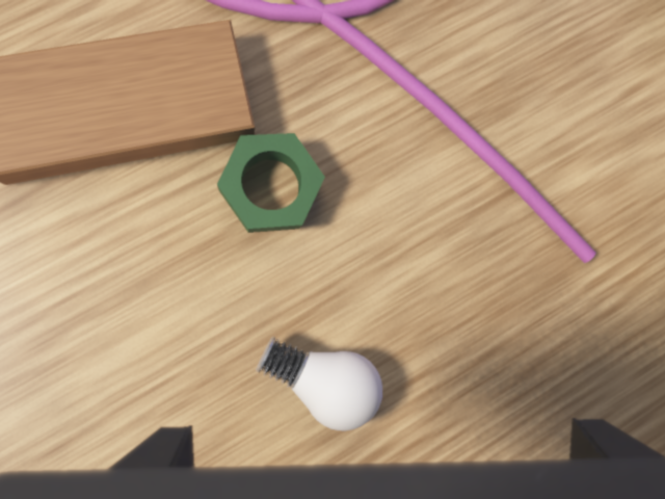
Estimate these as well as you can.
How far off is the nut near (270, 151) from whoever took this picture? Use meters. 0.251 meters
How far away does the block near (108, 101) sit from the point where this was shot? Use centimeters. 24.3 centimeters
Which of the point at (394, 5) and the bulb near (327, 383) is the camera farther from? The point at (394, 5)
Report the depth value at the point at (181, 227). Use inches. 10.3 inches
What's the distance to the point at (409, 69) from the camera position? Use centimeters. 27.5 centimeters
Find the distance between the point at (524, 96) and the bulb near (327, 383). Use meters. 0.135 meters
